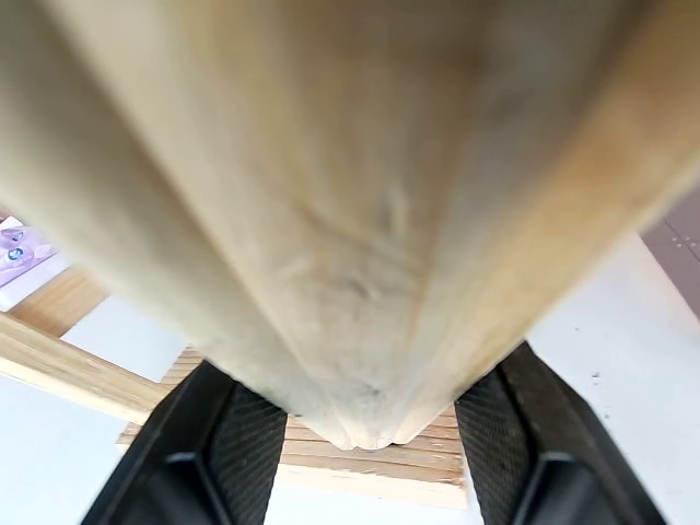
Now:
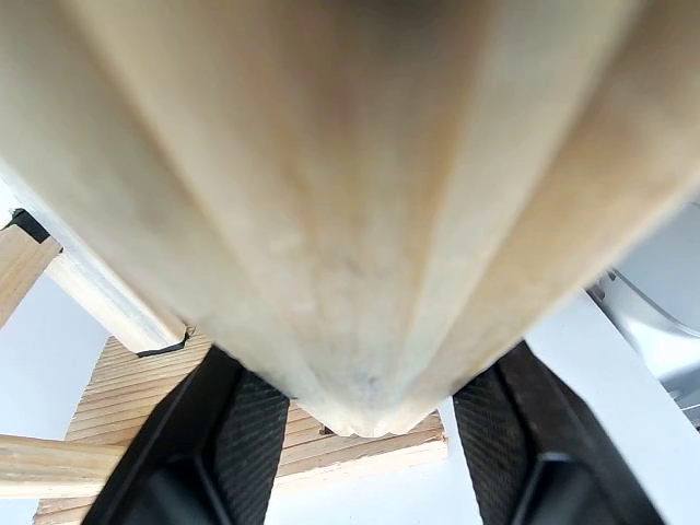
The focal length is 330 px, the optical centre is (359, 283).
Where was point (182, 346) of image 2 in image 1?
hidden
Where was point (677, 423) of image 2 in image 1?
out of view
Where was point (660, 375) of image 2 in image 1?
out of view
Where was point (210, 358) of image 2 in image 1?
on the gripper
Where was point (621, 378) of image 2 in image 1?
out of view
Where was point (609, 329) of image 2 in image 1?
out of view
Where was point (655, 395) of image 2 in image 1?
out of view
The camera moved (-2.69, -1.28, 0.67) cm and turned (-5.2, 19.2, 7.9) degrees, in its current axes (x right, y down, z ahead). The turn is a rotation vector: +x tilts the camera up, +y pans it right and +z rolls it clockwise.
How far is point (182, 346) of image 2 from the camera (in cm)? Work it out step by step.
Match in image 1: hidden, so can't triangulate
Estimated depth ≈ 24.6 cm
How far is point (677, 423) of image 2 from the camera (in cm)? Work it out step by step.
Match in image 1: out of view, so can't triangulate
Estimated depth ≈ 19.3 cm
